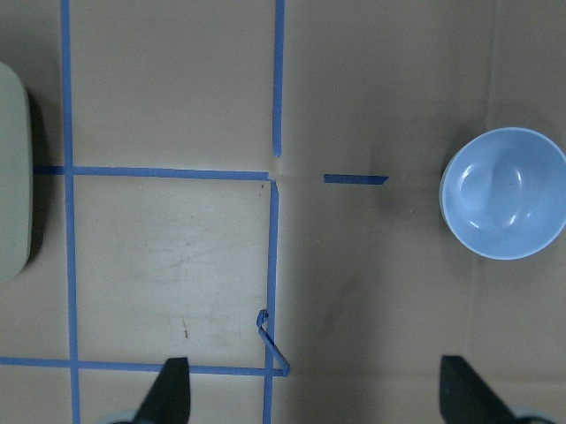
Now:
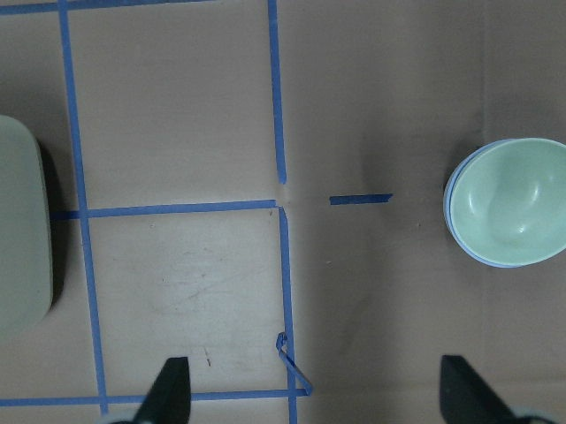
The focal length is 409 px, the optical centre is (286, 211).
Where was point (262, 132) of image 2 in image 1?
[260, 102]
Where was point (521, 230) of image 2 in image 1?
[512, 223]
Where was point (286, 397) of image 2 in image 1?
[262, 377]
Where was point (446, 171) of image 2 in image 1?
[444, 158]
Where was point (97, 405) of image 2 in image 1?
[67, 369]
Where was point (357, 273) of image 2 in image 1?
[346, 255]
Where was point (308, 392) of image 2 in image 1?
[285, 373]
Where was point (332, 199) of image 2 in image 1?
[326, 176]
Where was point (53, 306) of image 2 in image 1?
[29, 262]
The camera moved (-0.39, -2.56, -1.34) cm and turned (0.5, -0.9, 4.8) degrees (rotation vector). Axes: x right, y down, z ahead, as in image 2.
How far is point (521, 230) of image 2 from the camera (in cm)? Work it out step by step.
In image 1: (512, 223)
Lens distortion: small
With the camera's turn undone = (512, 223) rotated by (-0.5, 0.9, -4.8) degrees = (521, 207)
Disparity in y = 207 - 230 = -23 px
Pixels from centre = 207 - 211 = -4 px
Depth = (focal length · move down - pixels from centre · move ahead) / disparity = (409 · (-2.56) - (-4) · (-1.34)) / (-23) = (-1047.04 - 5.36) / (-23) = -1052.4 / (-23) = 45.8 cm
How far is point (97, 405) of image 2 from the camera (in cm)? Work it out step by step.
In image 1: (67, 369)
Lens distortion: small
With the camera's turn undone = (67, 369) rotated by (-0.5, 0.9, -4.8) degrees = (88, 389)
Disparity in y = 389 - 405 = -16 px
Pixels from centre = 389 - 211 = 178 px
Depth = (focal length · move down - pixels from centre · move ahead) / disparity = (409 · (-2.56) - 178 · (-1.34)) / (-16) = (-1047.04 - (-238.52)) / (-16) = -808.52 / (-16) = 50.5 cm
